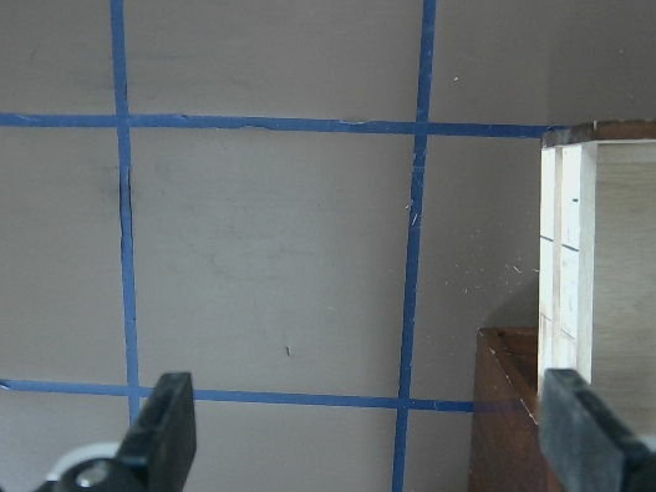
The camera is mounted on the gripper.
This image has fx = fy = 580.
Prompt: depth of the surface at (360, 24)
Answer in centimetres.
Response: Roughly 44.2 cm

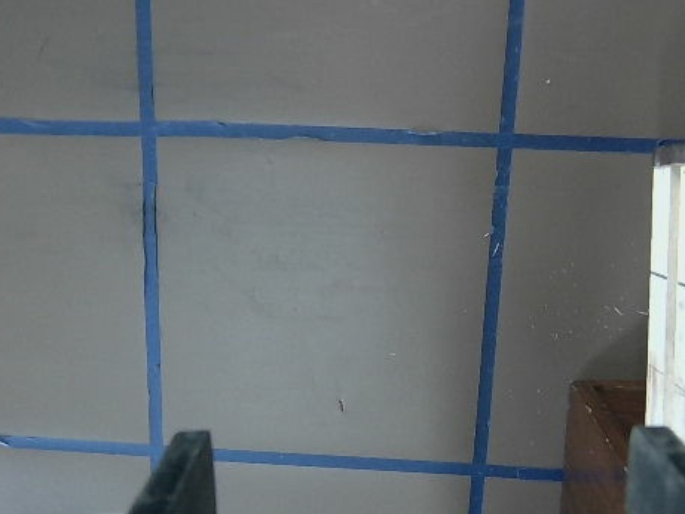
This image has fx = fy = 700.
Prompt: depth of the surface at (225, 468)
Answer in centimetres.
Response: Roughly 51.8 cm

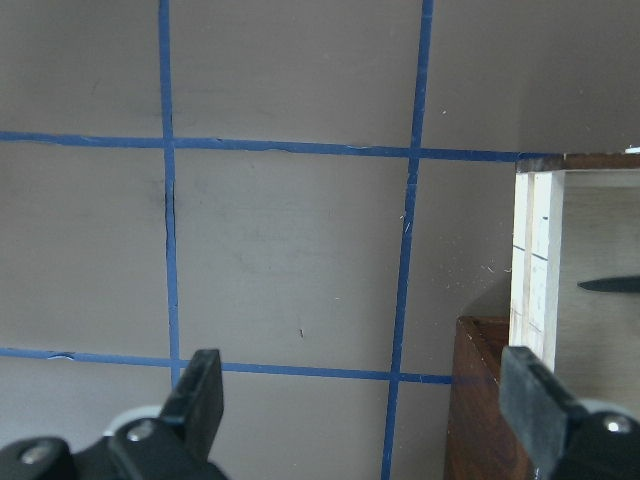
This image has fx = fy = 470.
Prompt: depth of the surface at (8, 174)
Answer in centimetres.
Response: Roughly 46.9 cm

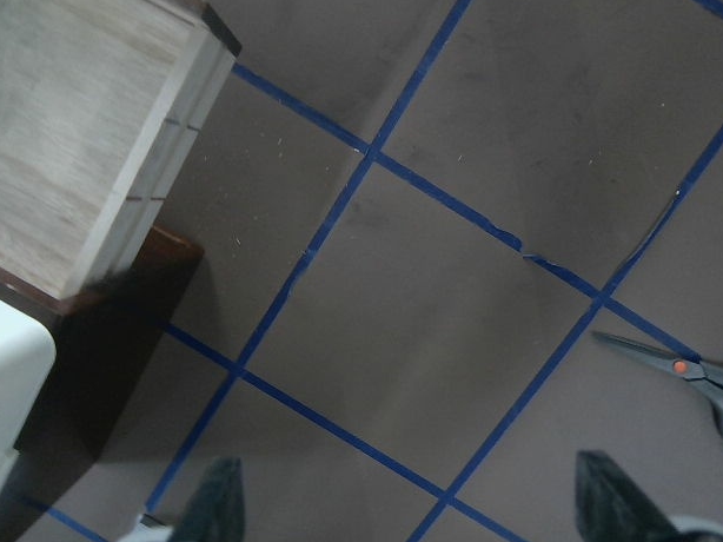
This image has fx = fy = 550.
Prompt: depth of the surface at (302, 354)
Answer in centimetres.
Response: Roughly 51.0 cm

